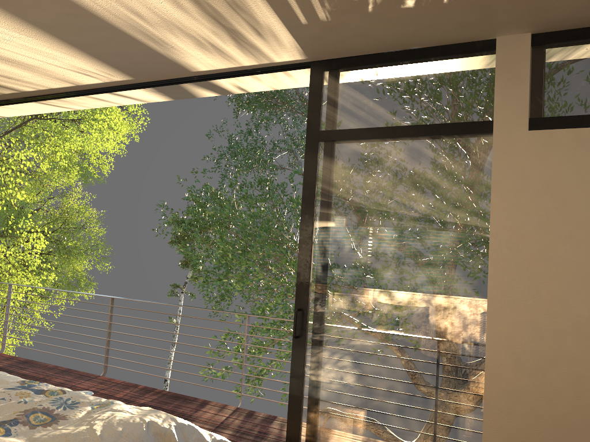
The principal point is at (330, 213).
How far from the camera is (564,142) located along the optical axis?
7.85 ft

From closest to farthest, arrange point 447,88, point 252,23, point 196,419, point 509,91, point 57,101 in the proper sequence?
1. point 252,23
2. point 509,91
3. point 447,88
4. point 196,419
5. point 57,101

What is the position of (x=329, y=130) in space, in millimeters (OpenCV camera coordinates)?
(-7, -487, 2985)

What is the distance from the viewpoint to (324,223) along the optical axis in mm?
2942

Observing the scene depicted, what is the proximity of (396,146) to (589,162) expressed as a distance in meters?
0.96

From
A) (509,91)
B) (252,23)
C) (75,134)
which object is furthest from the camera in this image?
(75,134)

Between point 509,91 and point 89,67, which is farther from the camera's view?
point 89,67

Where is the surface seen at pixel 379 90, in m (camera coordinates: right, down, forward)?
(0.28, -0.69, 2.88)

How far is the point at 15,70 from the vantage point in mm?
3298

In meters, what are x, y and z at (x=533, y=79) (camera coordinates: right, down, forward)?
(1.00, -0.66, 2.51)

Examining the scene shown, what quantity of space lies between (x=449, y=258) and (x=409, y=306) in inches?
12.8

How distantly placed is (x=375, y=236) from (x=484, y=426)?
1075 millimetres

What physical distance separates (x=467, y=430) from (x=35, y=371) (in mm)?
4375

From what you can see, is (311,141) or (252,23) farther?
(311,141)

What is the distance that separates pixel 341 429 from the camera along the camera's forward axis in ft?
9.08

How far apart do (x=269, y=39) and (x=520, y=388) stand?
2.10 meters

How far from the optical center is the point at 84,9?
216 cm

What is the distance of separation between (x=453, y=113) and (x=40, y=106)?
408cm

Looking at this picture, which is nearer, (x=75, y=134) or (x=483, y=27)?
(x=483, y=27)

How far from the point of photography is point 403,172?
276cm

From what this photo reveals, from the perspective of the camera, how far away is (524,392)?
2359mm

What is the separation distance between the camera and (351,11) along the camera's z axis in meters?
2.19

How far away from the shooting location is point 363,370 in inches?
108
